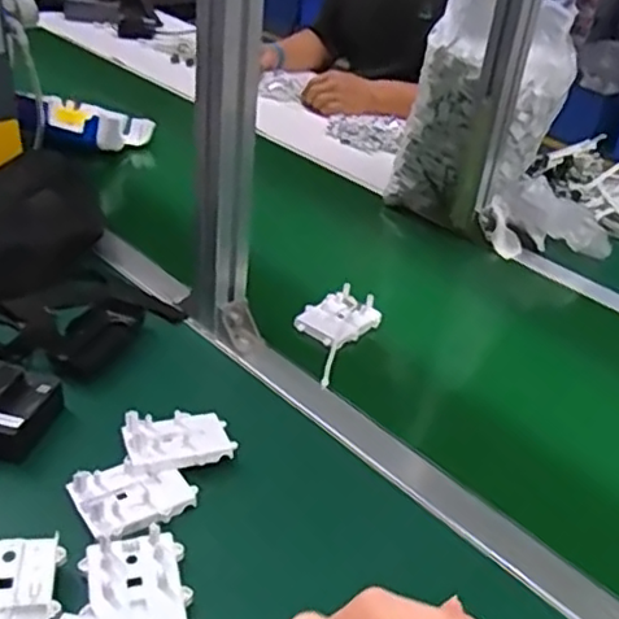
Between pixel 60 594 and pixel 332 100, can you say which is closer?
pixel 60 594

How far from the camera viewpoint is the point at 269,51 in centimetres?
149.2

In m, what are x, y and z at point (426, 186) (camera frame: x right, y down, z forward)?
(0.165, -0.174, 1.048)

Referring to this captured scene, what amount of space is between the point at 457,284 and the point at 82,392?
57.8 centimetres

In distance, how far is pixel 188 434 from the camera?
24.09 inches

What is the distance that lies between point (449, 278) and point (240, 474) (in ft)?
1.93

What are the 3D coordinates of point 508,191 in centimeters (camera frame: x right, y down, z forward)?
(28.7, -17.1, 106.9)

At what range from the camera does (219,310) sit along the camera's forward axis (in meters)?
0.75

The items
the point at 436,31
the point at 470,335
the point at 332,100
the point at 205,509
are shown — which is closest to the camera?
the point at 205,509

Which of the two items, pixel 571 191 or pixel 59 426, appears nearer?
pixel 59 426

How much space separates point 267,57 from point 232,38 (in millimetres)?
916

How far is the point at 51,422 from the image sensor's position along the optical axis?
24.85 inches

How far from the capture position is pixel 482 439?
114.8 centimetres

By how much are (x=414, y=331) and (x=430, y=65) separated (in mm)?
391

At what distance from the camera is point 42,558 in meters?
0.49

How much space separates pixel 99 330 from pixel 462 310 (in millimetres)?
540

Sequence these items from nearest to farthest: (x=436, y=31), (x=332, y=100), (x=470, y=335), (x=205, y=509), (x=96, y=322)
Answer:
(x=205, y=509) → (x=96, y=322) → (x=436, y=31) → (x=470, y=335) → (x=332, y=100)

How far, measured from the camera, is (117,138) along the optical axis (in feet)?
3.60

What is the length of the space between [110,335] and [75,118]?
58.3cm

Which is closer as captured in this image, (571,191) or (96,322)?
(96,322)

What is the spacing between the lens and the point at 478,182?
987mm

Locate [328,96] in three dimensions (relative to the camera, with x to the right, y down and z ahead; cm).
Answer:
(3.6, -38.5, 135.6)

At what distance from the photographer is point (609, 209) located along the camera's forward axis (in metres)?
1.05
